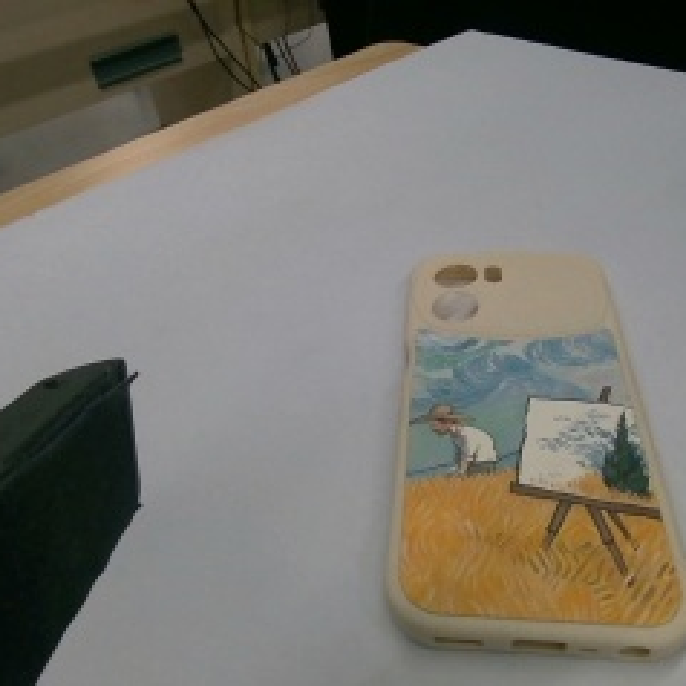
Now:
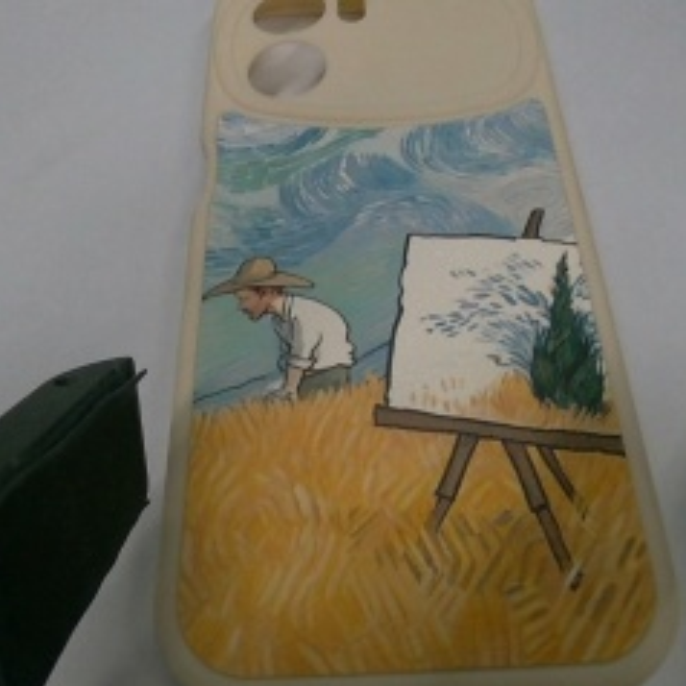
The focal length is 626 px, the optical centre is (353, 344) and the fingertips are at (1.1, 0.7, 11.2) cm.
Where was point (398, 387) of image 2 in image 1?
[524, 474]
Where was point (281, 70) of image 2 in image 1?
[450, 307]
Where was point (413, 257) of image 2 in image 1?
[532, 408]
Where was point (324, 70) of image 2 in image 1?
[477, 308]
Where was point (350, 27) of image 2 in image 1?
[492, 285]
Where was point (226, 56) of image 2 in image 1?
[419, 298]
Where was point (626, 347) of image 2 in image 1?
[665, 464]
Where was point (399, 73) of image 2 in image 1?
[522, 311]
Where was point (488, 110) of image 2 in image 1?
[576, 333]
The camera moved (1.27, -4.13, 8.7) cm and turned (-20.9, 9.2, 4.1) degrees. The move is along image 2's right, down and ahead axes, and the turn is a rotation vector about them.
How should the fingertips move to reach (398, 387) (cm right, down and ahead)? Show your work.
Same point in image 1: (524, 474)
Lens distortion: small
Without the rotation = (524, 474) rotated by (20.9, -9.2, -4.1) degrees = (418, 234)
Parallax in y = 234 − 387 = -153 px
Pixels from centre = 234 − 344 = -110 px
Depth = (focal length × move down − pixels from centre × move ahead) / parallax = (626 × (-4.13) − (-110) × 8.7) / (-153) = (-2585.38 − (-957)) / (-153) = -1628.38 / (-153) = 10.6 cm
Right of the camera = (x − centre x) × depth / focal length = (398 − 353) × 10.6 / 626 = 0.8 cm
Down from the camera = (y − centre y) × depth / focal length = (387 − 344) × 10.6 / 626 = 0.7 cm
Offset = (right, down, depth) − fingertips = (0.8, 0.7, 10.6) − (1.1, 0.7, 11.2) = (-0.3, 0.0, -0.6) cm
Would the fingertips close on that exact spot? yes
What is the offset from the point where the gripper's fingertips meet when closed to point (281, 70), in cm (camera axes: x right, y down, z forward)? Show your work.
Same point in image 1: (450, 307)
Lens distortion: small
Without the rotation = (450, 307) rotated by (20.9, -9.2, -4.1) degrees = (340, 59)
Parallax in x = 340 − 281 = 59 px
Pixels from centre = 340 − 353 = -13 px
Depth = (focal length × move right − pixels from centre × move ahead) / parallax = (626 × 1.27 − (-13) × 8.7) / 59 = (795.02 − (-113.1)) / 59 = 908.12 / 59 = 15.4 cm
Right of the camera = (x − centre x) × depth / focal length = (281 − 353) × 15.4 / 626 = -1.8 cm
Down from the camera = (y − centre y) × depth / focal length = (70 − 344) × 15.4 / 626 = -6.7 cm
Offset = (right, down, depth) − fingertips = (-1.8, -6.7, 15.4) − (1.1, 0.7, 11.2) = (-2.9, -7.4, 4.2) cm
Would the fingertips close on that exact spot? no
